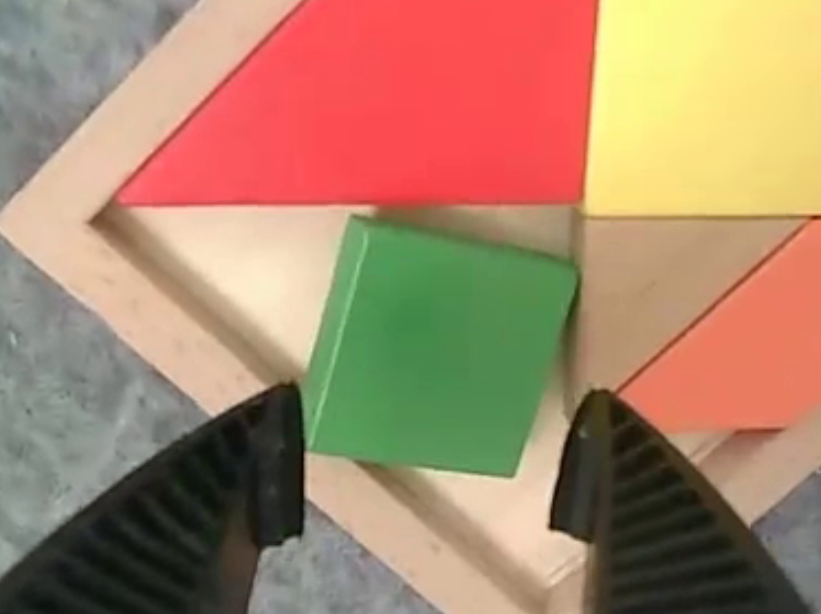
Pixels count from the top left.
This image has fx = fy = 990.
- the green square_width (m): 0.04
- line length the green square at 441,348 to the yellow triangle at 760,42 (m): 0.06
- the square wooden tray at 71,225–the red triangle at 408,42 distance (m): 0.06
